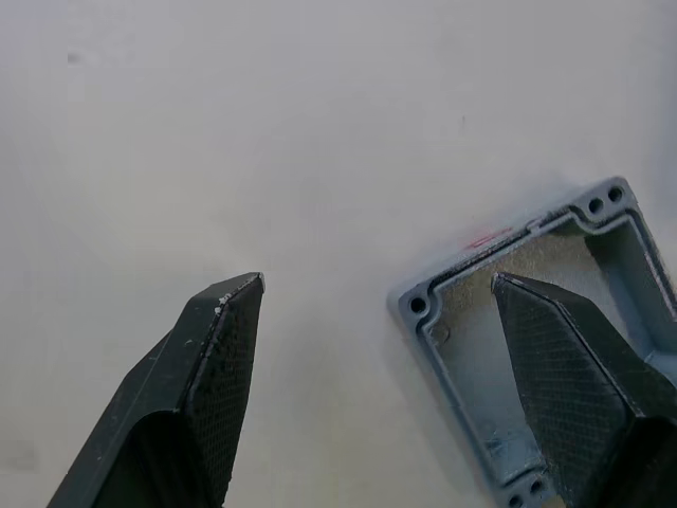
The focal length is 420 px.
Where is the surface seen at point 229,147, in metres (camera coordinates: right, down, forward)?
(-0.031, -0.030, 0.116)

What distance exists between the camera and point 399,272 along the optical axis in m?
0.119

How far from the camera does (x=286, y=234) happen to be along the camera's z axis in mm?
117

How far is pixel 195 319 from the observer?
0.230ft

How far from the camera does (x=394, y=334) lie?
0.386ft

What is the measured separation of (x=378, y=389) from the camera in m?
0.116

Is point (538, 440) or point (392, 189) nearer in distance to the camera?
point (538, 440)

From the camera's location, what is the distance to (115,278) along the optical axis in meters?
0.112

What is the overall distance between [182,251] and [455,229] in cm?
7.8

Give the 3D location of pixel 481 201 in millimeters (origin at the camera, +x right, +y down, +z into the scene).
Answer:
(42, -15, 121)

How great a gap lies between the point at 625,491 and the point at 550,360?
21mm

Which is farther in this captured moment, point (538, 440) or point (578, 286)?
point (578, 286)

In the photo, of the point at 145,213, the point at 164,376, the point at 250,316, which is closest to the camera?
the point at 164,376

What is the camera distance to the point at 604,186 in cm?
11.1

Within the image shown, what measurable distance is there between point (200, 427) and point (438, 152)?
0.096 m

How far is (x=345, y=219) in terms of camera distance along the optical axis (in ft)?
0.393

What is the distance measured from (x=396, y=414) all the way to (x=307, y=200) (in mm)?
65

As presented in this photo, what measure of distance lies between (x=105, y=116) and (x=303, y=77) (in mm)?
55

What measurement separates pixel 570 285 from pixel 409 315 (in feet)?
0.168

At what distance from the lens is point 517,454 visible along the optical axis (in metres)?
0.120

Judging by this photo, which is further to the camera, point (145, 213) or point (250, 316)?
point (145, 213)

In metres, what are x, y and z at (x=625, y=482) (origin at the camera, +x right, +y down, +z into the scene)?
(0.042, 0.033, 0.060)

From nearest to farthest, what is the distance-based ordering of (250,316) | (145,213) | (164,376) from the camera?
(164,376) < (250,316) < (145,213)
